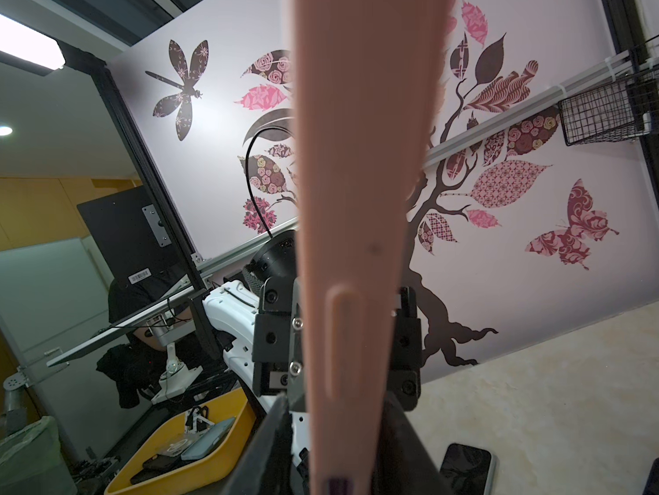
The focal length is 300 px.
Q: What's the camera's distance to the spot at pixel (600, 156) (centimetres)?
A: 61.9
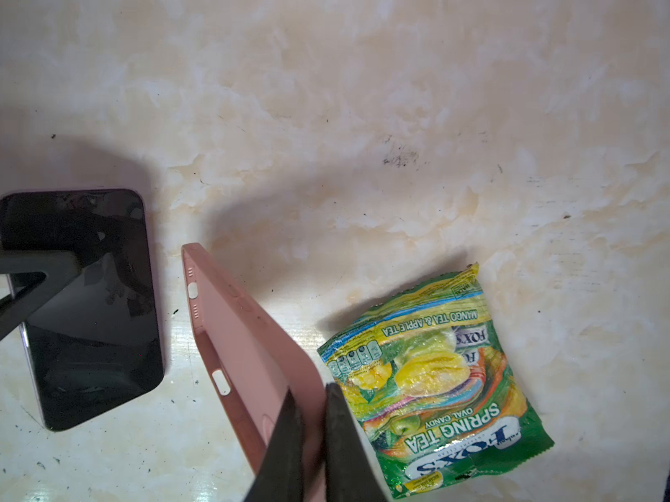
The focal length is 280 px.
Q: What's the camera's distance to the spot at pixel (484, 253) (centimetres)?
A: 23.3
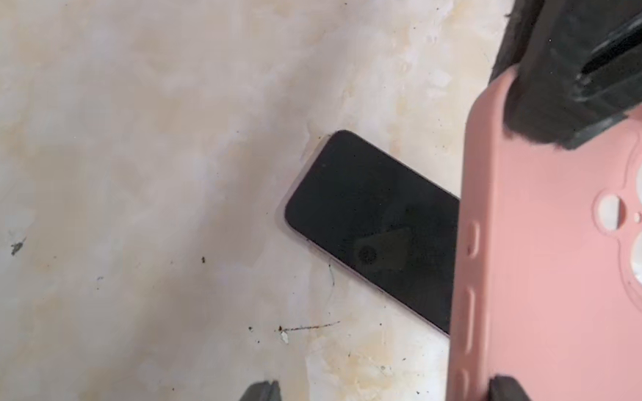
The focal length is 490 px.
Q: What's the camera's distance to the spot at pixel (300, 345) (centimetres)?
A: 30.4
